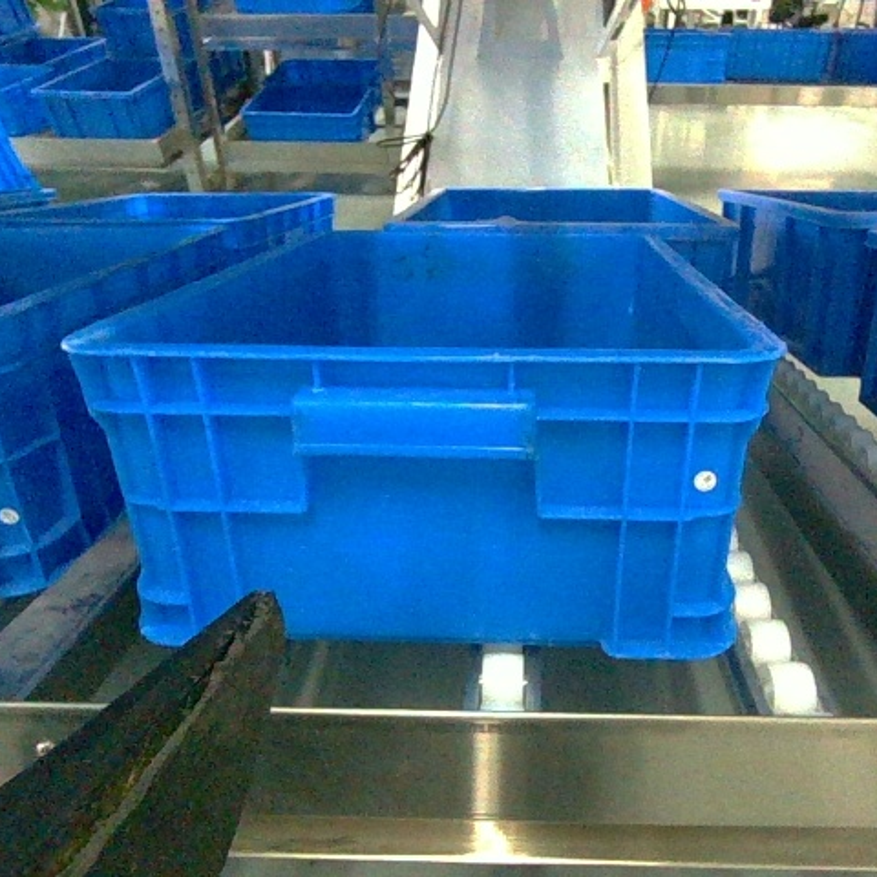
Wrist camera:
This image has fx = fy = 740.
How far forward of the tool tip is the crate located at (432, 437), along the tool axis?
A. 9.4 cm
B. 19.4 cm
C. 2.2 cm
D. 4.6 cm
B. 19.4 cm
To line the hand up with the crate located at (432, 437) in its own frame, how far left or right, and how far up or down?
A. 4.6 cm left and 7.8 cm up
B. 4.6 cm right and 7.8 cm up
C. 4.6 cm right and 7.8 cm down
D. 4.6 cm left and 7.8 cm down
D. 4.6 cm left and 7.8 cm down
